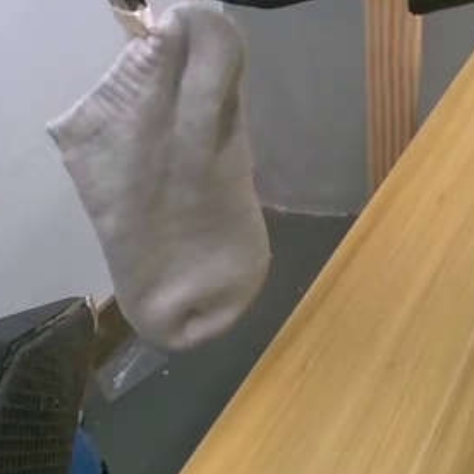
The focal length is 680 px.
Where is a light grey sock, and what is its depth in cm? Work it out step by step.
Position in the image: (153, 143)
Edge pixels: (90, 214), (250, 149)
Size in pixels = √((250 - 90)² + (214 - 149)²) = 173 px
True size ≈ 7.0 cm
Distance = focal length · true size / size in pixels = 680 · 7.0 / 173 = 27.5 cm
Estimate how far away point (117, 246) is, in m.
0.276
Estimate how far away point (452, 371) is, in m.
0.329
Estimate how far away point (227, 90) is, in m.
0.258
